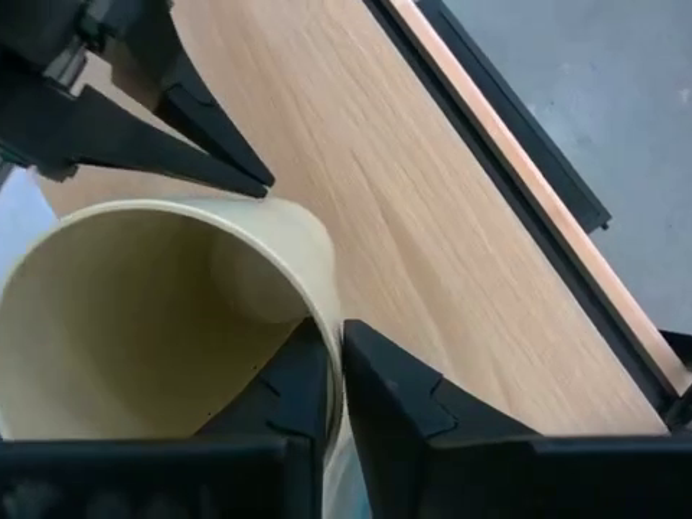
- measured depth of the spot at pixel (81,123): 13.8 cm
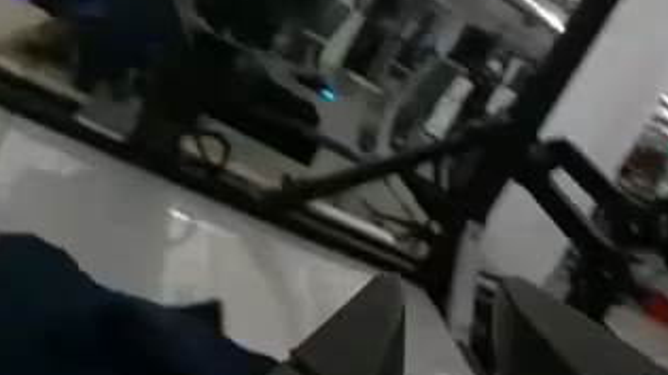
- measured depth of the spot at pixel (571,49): 71.2 cm
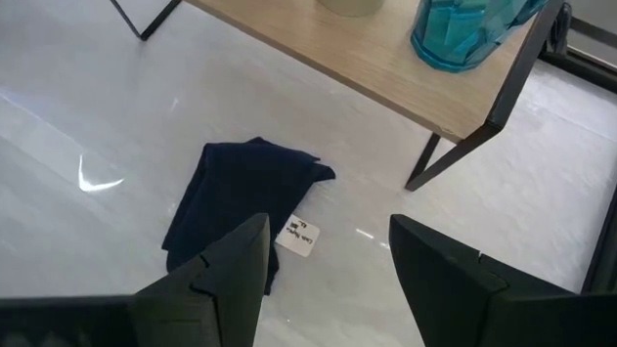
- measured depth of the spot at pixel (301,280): 34.4 cm
